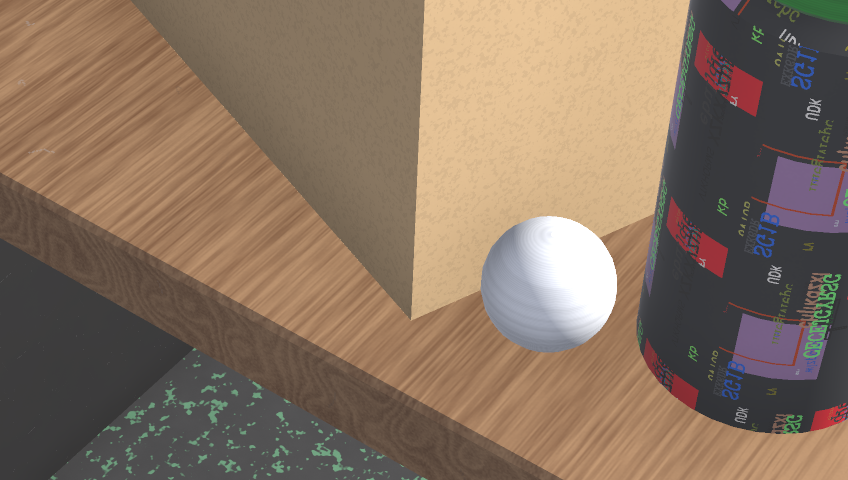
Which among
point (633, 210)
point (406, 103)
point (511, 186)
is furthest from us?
point (633, 210)

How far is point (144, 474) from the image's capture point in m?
1.456

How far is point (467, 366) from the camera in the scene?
0.499 meters

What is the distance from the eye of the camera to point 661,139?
0.526 meters

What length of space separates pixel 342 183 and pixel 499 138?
0.187 ft

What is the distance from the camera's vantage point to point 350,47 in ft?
1.575

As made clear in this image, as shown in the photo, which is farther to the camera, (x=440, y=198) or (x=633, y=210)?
(x=633, y=210)

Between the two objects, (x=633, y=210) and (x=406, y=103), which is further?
(x=633, y=210)

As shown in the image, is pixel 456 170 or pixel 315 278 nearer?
pixel 456 170

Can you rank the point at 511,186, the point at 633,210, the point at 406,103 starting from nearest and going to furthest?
1. the point at 406,103
2. the point at 511,186
3. the point at 633,210

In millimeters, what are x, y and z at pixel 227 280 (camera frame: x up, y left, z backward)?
(-12, 57, -520)

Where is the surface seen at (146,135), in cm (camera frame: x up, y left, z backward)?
(3.3, 8.8, -56.6)

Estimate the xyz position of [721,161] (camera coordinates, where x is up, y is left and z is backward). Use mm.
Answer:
(19, -71, -427)

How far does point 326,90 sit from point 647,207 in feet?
0.356

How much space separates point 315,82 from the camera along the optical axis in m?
0.508

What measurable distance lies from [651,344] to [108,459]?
104.1cm

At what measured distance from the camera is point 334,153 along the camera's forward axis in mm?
515

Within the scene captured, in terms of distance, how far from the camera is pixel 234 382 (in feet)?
5.026

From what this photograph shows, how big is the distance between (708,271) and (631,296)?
73 millimetres

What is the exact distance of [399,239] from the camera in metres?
0.497

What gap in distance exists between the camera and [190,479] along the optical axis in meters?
1.453

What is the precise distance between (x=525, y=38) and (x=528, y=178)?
2.02 inches

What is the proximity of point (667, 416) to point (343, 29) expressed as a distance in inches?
5.40
